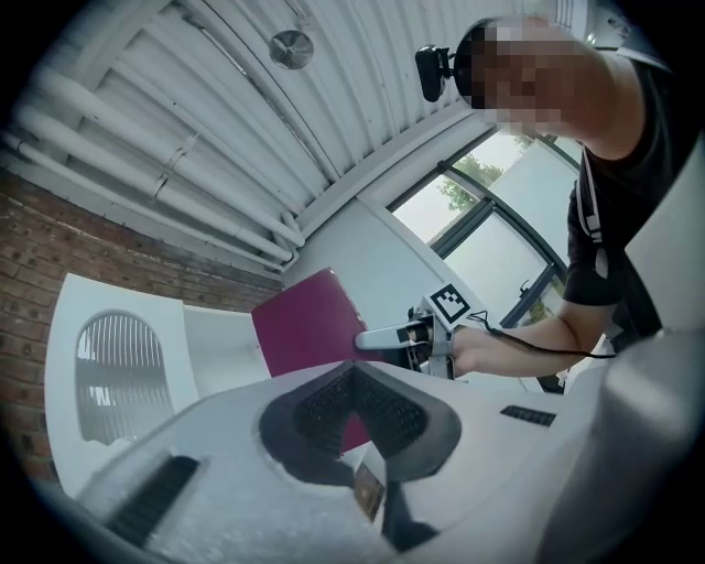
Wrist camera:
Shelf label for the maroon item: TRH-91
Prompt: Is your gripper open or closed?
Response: Your gripper is closed, with its jaw tips together.

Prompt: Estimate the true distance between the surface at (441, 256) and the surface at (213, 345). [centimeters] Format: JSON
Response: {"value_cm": 159.5}

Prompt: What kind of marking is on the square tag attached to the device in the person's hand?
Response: A blocky black-and-white code pattern

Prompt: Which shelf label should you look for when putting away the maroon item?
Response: TRH-91

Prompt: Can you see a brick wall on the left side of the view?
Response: Yes, there is a brick wall on the left.

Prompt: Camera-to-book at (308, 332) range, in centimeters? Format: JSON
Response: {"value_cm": 25.3}

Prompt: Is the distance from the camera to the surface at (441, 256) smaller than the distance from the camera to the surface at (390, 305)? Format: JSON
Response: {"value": false}

